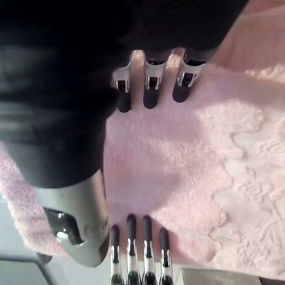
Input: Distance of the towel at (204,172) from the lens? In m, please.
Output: Around 0.187m.
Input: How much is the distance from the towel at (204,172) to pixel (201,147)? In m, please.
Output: Around 0.027m, point to point.
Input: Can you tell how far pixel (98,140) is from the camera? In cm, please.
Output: Somewhere near 6.1cm.
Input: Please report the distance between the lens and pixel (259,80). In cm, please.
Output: I'd say 16.7cm.
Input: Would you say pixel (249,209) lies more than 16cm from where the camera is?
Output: yep
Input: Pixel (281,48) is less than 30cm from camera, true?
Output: yep
